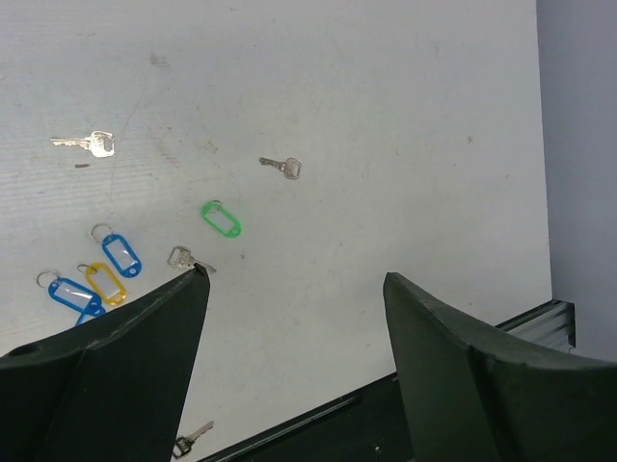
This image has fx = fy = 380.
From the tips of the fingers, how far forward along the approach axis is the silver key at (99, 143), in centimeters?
22 centimeters
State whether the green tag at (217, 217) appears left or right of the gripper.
left
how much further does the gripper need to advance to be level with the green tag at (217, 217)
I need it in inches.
8 inches
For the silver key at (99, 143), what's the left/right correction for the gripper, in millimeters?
199 millimeters to the left
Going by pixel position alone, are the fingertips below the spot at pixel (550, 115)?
yes
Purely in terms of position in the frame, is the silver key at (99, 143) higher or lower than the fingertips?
higher
